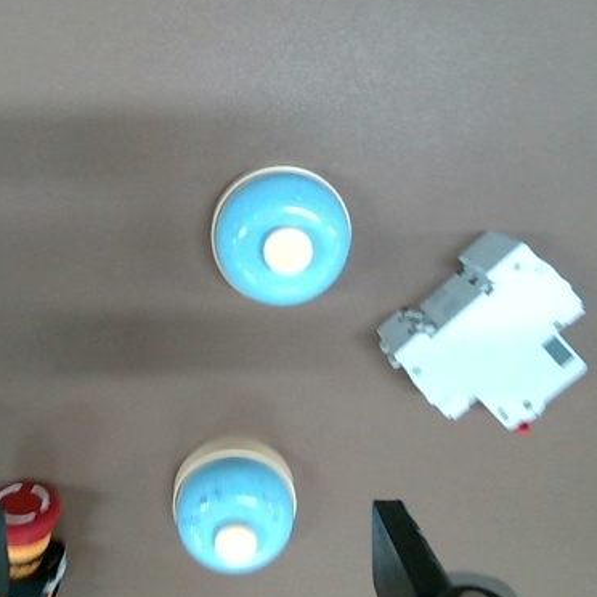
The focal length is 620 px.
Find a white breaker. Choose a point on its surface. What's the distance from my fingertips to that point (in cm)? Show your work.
Where the fingertips would meet: at (188, 512), depth ≈ 16.4 cm
White breaker: at (483, 350), depth ≈ 27.1 cm
Forward = object depth − fingertip depth = 27.1 − 16.4 = 10.7 cm
Right of the fingertips ≈ 12.2 cm
Down from the fingertips ≈ -3.2 cm
Straight-line distance = √(forward² + right² + down²) = √(10.7² + 12.2² + (-3.2)²) = 16.5 cm
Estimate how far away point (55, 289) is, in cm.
29.9
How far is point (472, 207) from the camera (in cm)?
28.9
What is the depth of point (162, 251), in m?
0.295
